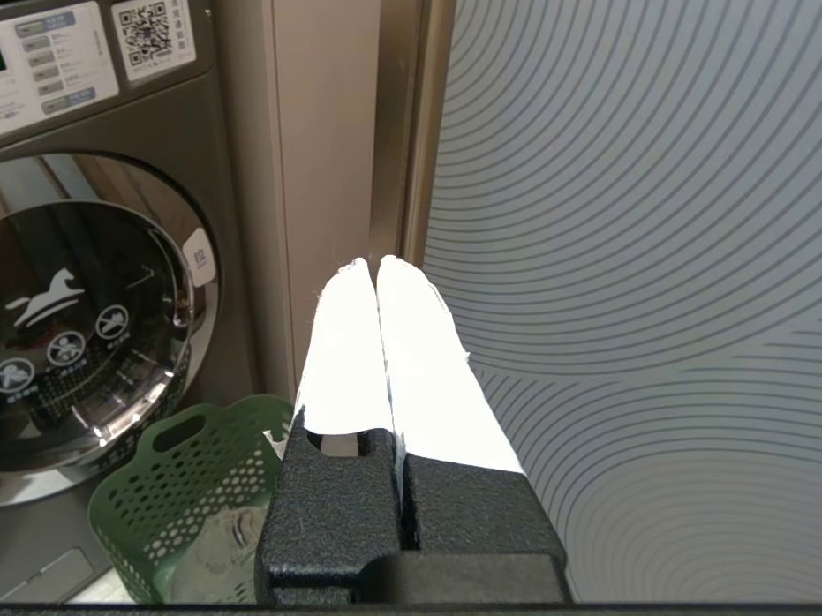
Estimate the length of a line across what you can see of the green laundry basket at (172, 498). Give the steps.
Real size ~ 38.1 cm
Endpoints: (110, 557), (279, 398)
Apparent size = sqrt((279 - 110)**2 + (557 - 398)**2) = 232 px
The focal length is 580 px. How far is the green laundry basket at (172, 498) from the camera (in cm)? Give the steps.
Depth = focal length * real size / apparent size = 580 * 38.1 / 232 = 95.2 cm
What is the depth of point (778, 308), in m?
0.421
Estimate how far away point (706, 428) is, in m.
0.508
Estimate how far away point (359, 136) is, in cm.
99.3
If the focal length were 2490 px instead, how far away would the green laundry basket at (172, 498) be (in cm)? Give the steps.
Depth = focal length * real size / apparent size = 2490 * 38.1 / 232 = 408.9 cm
